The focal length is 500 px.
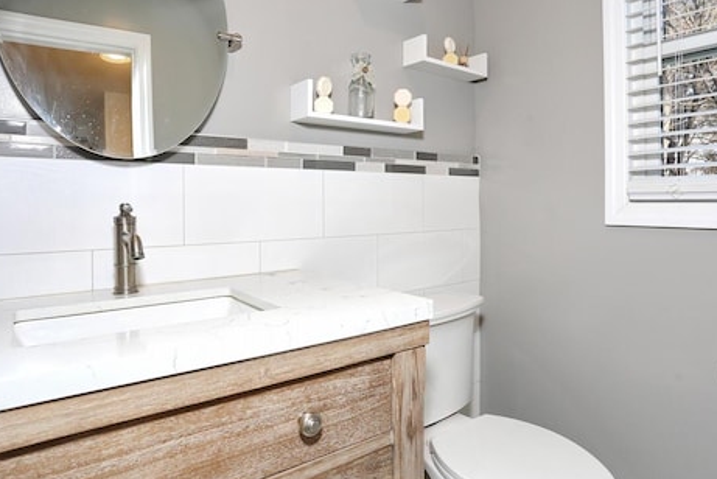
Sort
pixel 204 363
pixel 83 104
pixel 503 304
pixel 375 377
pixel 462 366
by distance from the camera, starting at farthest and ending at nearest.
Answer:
pixel 503 304 > pixel 462 366 > pixel 83 104 > pixel 375 377 > pixel 204 363

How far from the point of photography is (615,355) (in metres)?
1.51

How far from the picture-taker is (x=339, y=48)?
5.06 ft

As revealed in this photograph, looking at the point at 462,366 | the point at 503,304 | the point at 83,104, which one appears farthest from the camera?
the point at 503,304

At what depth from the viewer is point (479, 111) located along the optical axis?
189 centimetres

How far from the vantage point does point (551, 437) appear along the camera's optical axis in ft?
4.33

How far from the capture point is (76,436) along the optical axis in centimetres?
68

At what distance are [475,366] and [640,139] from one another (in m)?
1.03

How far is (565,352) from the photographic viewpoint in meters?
1.65

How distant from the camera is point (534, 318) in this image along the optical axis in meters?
1.74

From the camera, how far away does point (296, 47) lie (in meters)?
1.45

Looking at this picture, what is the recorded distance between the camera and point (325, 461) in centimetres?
89

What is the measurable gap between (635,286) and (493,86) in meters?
0.88

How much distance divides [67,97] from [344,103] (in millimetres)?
738

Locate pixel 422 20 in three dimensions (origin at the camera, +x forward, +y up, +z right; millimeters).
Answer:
(1744, 797, 234)

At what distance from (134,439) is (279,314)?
268 mm

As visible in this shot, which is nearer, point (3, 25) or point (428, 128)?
point (3, 25)

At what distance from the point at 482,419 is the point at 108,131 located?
124 centimetres

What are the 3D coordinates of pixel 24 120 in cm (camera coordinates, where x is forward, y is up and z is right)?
(110, 26, -70)

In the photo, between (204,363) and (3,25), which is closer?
(204,363)

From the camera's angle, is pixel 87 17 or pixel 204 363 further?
pixel 87 17

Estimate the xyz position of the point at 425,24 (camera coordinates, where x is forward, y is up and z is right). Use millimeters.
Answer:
(1754, 790, 246)

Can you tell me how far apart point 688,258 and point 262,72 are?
130 cm
